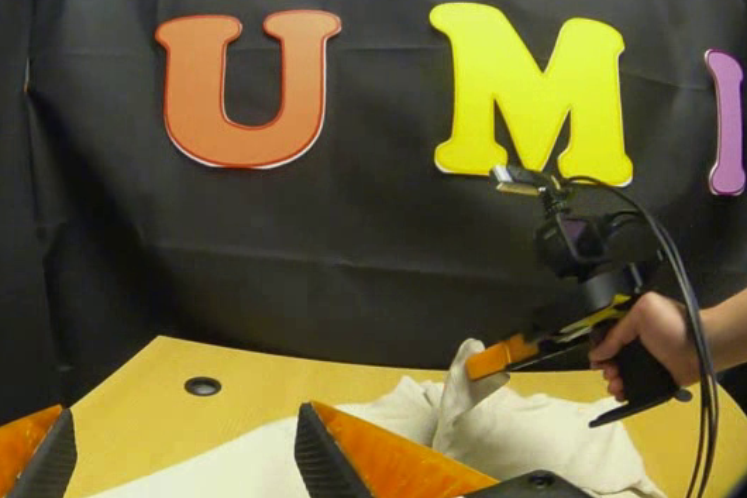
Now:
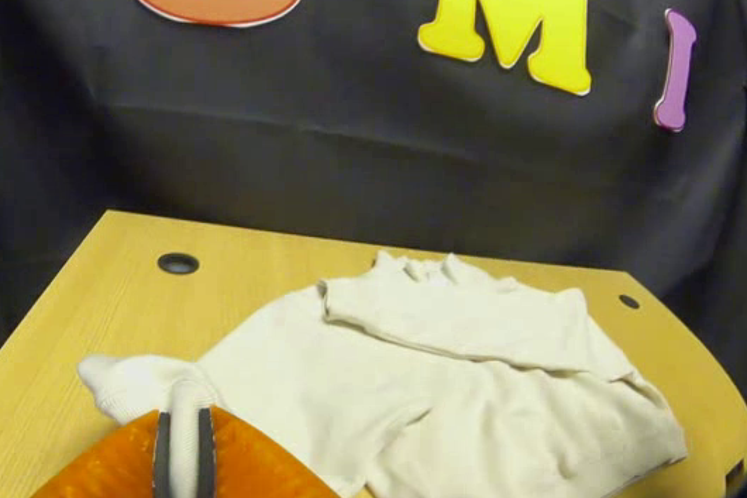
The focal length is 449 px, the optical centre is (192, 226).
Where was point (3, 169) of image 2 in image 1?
[73, 294]
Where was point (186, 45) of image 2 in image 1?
[221, 189]
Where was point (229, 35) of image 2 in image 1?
[257, 177]
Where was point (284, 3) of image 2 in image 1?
[304, 139]
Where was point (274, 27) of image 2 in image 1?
[297, 165]
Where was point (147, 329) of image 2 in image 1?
[147, 442]
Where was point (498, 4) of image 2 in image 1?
[518, 104]
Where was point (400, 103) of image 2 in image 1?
[425, 228]
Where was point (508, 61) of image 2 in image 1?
[535, 165]
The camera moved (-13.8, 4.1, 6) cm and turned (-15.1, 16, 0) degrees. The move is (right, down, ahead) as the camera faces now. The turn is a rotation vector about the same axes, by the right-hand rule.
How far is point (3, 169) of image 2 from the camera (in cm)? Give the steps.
In image 1: (73, 294)
Lens distortion: too large to triangulate
Depth ≈ 67.8 cm
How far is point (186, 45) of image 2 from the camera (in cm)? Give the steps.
In image 1: (221, 189)
Lens distortion: too large to triangulate
Depth ≈ 59.2 cm
